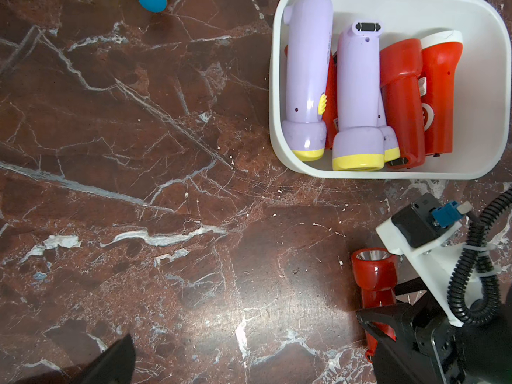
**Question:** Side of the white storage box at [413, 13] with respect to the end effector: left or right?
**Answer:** right

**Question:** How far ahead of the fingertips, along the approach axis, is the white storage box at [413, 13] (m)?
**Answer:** 0.243 m

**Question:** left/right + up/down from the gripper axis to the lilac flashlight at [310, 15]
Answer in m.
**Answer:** 0.045 m right and 0.129 m up

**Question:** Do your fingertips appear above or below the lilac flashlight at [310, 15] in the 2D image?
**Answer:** below

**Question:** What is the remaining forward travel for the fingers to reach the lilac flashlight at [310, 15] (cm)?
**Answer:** 17.8 cm

